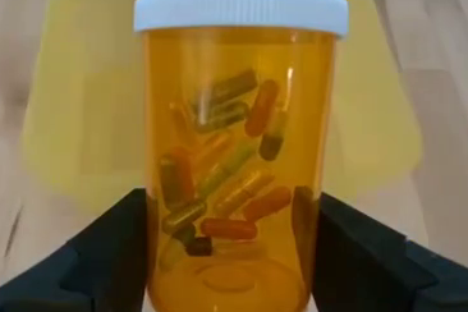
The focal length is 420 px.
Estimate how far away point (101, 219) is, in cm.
8.6
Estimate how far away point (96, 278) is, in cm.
6.2
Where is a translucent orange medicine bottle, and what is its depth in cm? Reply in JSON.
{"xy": [239, 165], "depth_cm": 7.6}
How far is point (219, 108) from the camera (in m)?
0.075
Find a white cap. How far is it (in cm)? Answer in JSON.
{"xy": [241, 8], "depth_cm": 7.0}
